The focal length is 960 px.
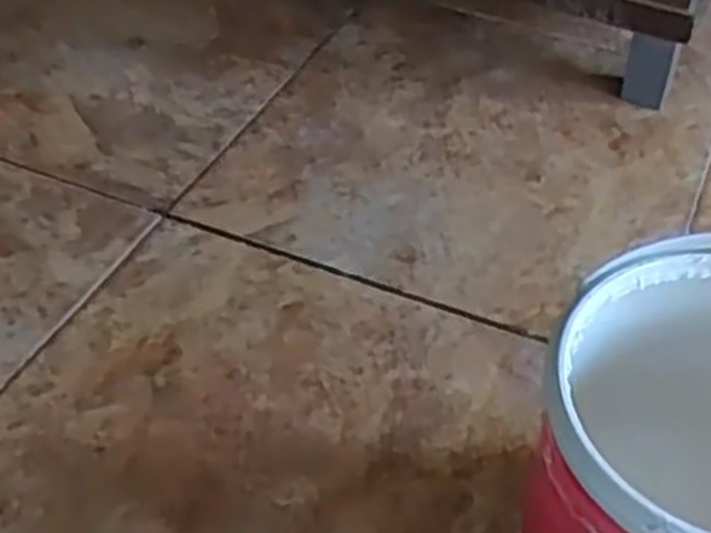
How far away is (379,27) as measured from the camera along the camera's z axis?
99.2 cm

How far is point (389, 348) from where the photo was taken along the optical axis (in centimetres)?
70.0

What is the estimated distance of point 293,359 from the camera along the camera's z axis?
0.692 m

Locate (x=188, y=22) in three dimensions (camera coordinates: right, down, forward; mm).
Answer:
(-169, -251, 993)

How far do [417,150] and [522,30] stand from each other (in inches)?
9.21

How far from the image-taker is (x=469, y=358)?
695 millimetres

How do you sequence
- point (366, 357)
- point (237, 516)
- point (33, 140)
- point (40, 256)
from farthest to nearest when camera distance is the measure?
point (33, 140) → point (40, 256) → point (366, 357) → point (237, 516)

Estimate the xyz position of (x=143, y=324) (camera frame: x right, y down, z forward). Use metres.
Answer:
(-0.151, 0.041, 0.719)

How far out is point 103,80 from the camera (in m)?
0.932

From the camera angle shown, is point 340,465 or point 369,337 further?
point 369,337

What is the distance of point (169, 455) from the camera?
0.640m

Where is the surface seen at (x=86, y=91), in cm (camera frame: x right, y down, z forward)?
(-24.8, -16.5, 92.1)

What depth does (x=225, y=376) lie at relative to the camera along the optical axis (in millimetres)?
689

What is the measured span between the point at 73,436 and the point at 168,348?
3.39 inches

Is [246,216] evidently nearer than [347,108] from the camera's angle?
Yes

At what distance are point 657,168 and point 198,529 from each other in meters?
0.500

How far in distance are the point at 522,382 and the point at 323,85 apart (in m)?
0.385

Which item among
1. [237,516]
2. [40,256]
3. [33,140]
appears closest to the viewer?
[237,516]

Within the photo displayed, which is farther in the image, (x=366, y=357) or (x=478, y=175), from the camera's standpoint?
(x=478, y=175)

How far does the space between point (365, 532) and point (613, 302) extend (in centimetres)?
21.5

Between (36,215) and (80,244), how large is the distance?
5.0 centimetres

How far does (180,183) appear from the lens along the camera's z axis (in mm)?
827

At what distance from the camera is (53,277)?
75.4 centimetres
